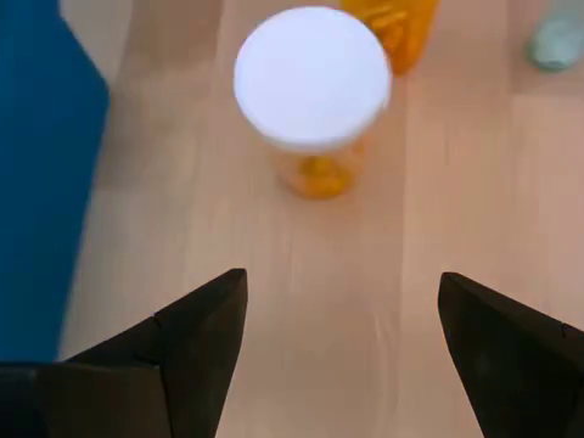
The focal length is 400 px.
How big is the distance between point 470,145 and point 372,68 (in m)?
0.082

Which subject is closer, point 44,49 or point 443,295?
point 443,295

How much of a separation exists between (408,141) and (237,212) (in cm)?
8.3

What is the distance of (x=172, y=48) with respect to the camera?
7.92 inches

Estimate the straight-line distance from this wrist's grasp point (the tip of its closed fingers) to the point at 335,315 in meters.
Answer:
0.057

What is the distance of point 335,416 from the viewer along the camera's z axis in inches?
6.02

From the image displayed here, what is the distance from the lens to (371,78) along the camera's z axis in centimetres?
11.5

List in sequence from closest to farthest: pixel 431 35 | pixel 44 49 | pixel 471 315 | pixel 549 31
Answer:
pixel 471 315, pixel 44 49, pixel 549 31, pixel 431 35

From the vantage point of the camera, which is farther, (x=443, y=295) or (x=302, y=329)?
(x=302, y=329)

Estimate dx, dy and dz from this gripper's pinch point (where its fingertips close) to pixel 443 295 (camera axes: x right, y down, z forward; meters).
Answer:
(0.025, 0.000, -0.008)

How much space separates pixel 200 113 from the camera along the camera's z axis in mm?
191

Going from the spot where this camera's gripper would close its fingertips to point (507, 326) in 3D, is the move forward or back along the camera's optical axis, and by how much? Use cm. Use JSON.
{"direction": "back", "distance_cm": 3.7}

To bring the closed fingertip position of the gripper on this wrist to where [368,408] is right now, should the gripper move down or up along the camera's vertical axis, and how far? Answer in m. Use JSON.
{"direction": "down", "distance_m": 0.054}

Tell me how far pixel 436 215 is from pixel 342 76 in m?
0.081

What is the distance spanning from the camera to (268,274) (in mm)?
169

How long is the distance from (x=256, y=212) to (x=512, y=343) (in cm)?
12.3

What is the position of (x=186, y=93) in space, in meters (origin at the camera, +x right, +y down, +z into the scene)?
(-0.051, -0.061, 0.194)

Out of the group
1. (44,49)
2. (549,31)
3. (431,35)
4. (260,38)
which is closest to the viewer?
(260,38)

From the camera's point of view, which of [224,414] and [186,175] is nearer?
[224,414]

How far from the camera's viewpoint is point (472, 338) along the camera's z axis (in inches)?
3.33

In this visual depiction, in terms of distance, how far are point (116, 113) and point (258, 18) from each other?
0.279ft

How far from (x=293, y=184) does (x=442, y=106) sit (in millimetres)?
80

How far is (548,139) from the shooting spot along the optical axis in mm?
171

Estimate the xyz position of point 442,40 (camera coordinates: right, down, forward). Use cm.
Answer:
(7.3, -8.6, 18.8)

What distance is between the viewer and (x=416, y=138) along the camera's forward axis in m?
0.177

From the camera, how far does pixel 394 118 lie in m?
0.180

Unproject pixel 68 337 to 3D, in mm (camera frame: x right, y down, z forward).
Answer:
(-95, 51, 171)
